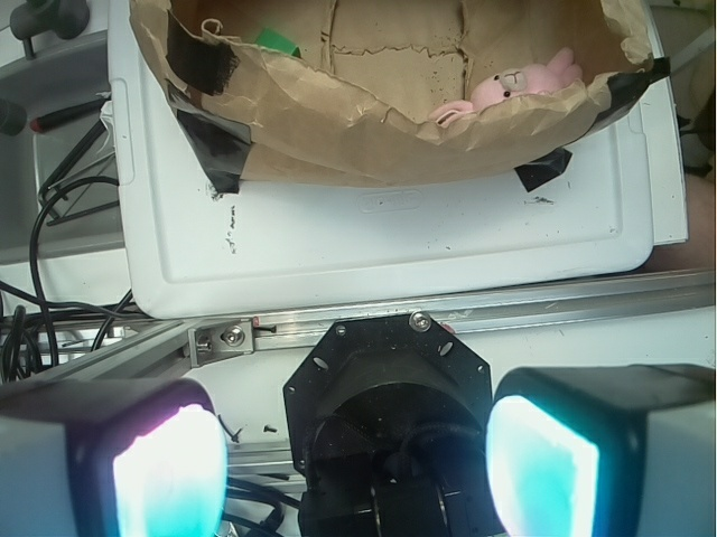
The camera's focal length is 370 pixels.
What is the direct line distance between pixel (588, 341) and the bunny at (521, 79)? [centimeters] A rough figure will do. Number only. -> 18
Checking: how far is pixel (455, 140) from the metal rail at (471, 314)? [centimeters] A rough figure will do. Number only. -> 14
